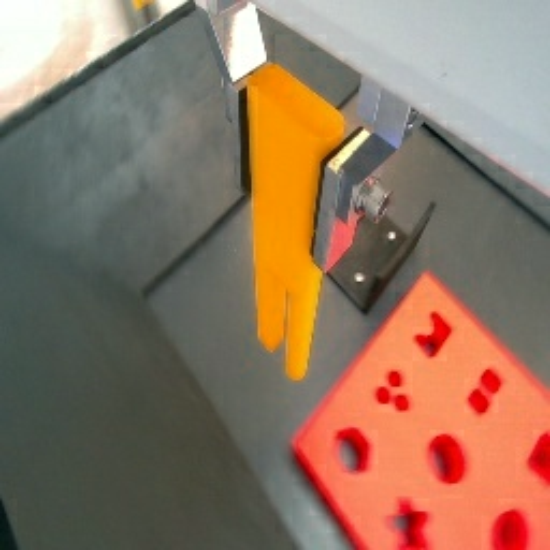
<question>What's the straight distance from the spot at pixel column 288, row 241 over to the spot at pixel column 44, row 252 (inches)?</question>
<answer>14.4</answer>
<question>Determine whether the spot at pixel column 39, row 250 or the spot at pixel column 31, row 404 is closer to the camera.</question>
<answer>spot at pixel column 31, row 404</answer>
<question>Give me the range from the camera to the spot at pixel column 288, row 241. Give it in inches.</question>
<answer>5.8</answer>
